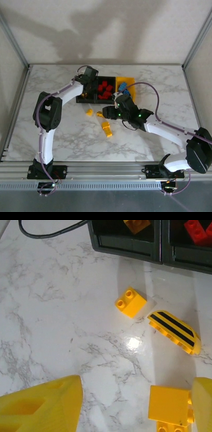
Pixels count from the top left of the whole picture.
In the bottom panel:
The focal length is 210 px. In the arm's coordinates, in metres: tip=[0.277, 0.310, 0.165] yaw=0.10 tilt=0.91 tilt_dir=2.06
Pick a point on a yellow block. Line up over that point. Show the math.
Yellow block: pixel (170, 406)
Where the gripper would land: (199, 390)
Error right in the picture ≈ -0.023 m
Error up in the picture ≈ -0.015 m
Picture right, in the arm's axes = (cos(yaw), sin(yaw)) = (cos(0.10), sin(0.10)) = (0.995, 0.100)
Picture up, in the arm's axes = (-sin(yaw), cos(yaw)) = (-0.100, 0.995)
Move = error right × picture right + error up × picture up = -0.023 × (0.995, 0.100) + (-0.015) × (-0.100, 0.995) = (-0.021, -0.017) m
Target = tip + move = (0.277, 0.310) + (-0.021, -0.017) = (0.256, 0.293) m
Distance to move = √((-0.021)² + (-0.017)²) = 0.027 m
Lined up before moving (within 0.02 m)? 0.027 ≥ 0.02, so no
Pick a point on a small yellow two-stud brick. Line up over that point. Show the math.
Small yellow two-stud brick: pixel (130, 302)
Where the gripper would land: (199, 390)
Error right in the picture ≈ -0.066 m
Error up in the picture ≈ 0.101 m
Picture right, in the arm's axes = (cos(yaw), sin(yaw)) = (cos(0.10), sin(0.10)) = (0.995, 0.100)
Picture up, in the arm's axes = (-sin(yaw), cos(yaw)) = (-0.100, 0.995)
Move = error right × picture right + error up × picture up = -0.066 × (0.995, 0.100) + 0.101 × (-0.100, 0.995) = (-0.076, 0.094) m
Target = tip + move = (0.277, 0.310) + (-0.076, 0.094) = (0.201, 0.404) m
Distance to move = √((-0.076)² + 0.094²) = 0.121 m
Lined up before moving (within 0.02 m)? 0.121 ≥ 0.02, so no
